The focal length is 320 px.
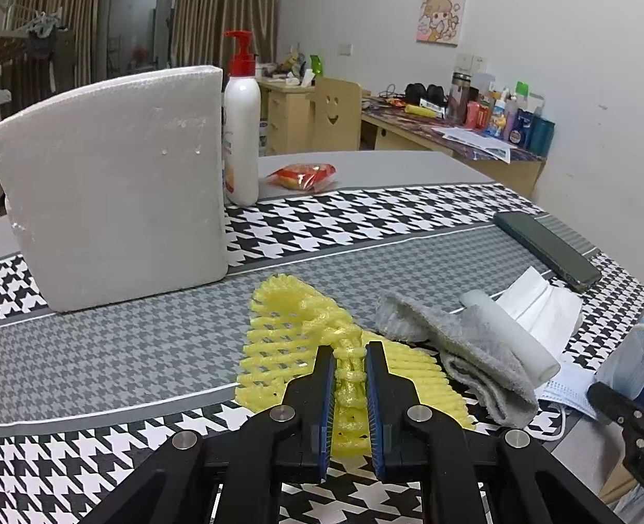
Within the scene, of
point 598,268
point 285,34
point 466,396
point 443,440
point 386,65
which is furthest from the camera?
point 285,34

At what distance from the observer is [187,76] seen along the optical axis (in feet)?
0.497

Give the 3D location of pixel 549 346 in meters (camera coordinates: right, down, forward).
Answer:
(0.155, 0.058, 0.172)

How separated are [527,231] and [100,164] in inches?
17.38

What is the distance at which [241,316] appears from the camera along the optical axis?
0.727 ft

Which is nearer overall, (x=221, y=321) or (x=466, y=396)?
(x=466, y=396)

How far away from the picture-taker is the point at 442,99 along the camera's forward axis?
1.205 meters

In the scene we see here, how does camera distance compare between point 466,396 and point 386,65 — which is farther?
point 386,65

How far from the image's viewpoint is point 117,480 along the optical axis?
0.369 ft

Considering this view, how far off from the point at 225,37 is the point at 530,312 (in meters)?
3.804

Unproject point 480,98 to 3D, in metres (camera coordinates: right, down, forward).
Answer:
(0.627, -0.669, 1.058)

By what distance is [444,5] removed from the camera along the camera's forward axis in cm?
110.1

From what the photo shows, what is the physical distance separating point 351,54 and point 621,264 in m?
2.041

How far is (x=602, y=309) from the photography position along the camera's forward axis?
0.818ft

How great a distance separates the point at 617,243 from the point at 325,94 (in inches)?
48.94

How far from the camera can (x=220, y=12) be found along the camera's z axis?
256.8 centimetres

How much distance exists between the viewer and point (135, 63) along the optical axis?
2609 millimetres

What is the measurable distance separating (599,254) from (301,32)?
10.109 ft

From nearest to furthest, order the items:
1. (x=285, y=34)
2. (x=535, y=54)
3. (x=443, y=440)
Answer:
(x=443, y=440) → (x=535, y=54) → (x=285, y=34)

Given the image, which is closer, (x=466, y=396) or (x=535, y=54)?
(x=466, y=396)

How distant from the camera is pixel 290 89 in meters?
1.604

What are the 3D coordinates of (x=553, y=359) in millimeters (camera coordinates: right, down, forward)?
(144, 62, 156)

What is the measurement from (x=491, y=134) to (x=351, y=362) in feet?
3.956
